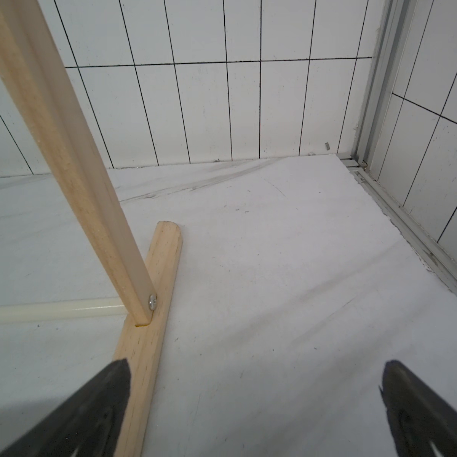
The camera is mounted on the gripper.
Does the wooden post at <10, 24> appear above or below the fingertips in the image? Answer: Above
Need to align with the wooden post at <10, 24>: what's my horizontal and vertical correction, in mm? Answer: Left: 87 mm, then up: 108 mm
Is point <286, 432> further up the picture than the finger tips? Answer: No
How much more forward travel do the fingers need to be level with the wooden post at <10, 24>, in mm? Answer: 47 mm
